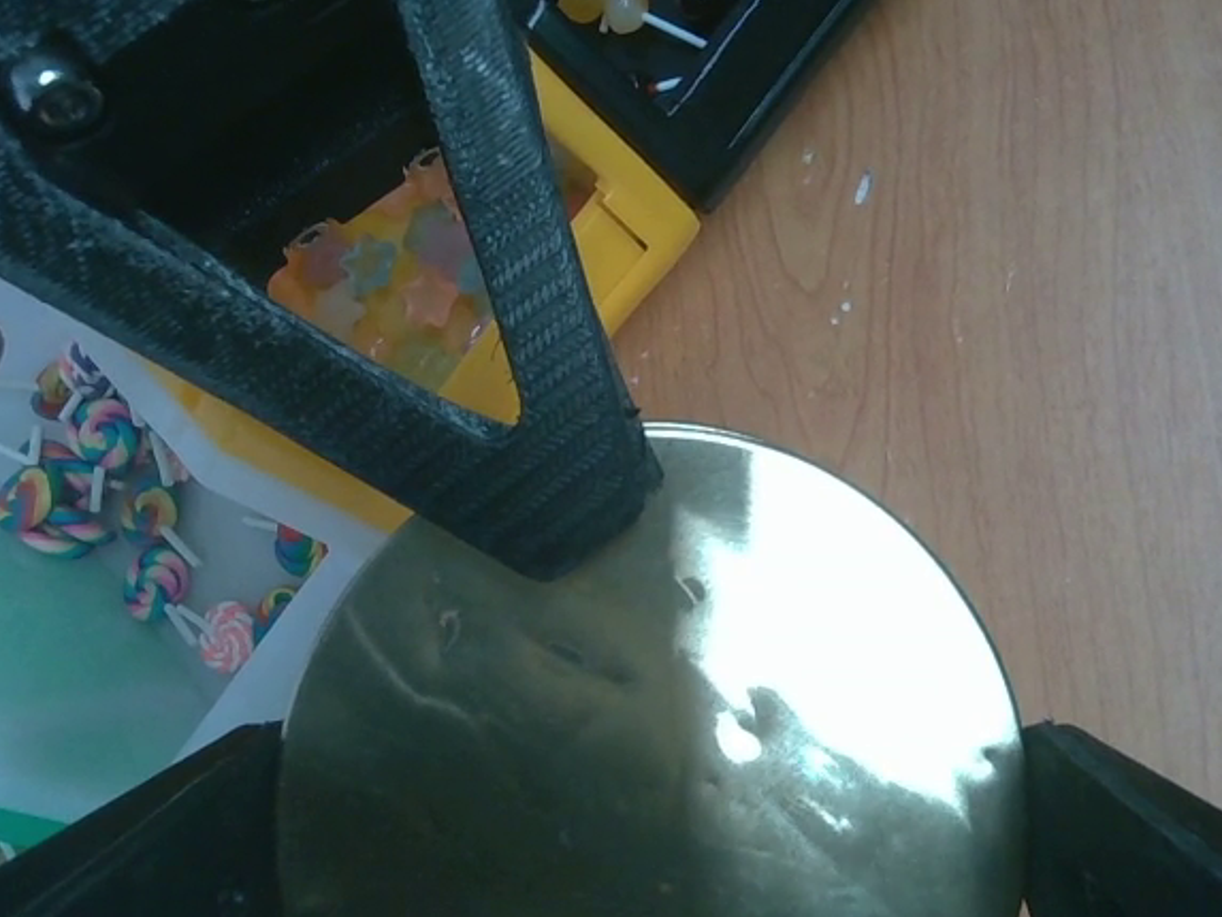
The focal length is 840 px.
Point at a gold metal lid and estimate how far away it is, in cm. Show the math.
Pixel: (719, 755)
Edge pixels: (295, 704), (1011, 704)
Size in the image = 1011 − 295 = 716 px
Physical size ≈ 7.4 cm
Distance = focal length × physical size ÷ size in the image = 840 × 7.4 ÷ 716 = 8.7 cm
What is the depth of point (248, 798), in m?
0.08
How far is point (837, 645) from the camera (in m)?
0.09
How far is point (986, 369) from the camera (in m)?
0.23
